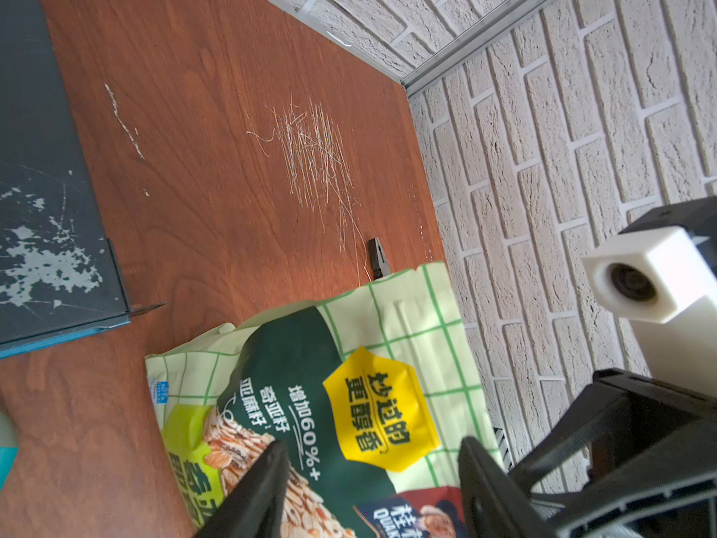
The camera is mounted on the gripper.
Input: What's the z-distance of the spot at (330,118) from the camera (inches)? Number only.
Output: 16.6
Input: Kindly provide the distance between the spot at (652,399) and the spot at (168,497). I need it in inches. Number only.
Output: 11.5
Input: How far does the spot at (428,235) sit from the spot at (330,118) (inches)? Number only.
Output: 10.4
